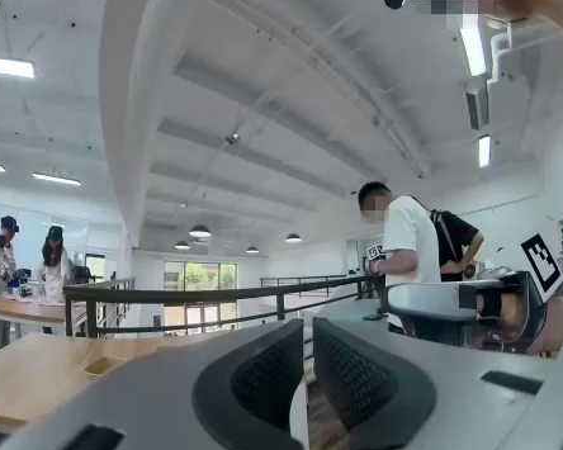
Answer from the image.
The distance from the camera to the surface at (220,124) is 3.4 metres.
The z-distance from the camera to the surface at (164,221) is 6.8 metres.
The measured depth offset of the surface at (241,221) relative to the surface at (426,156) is 3.7 metres.
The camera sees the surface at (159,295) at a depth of 1.1 metres.
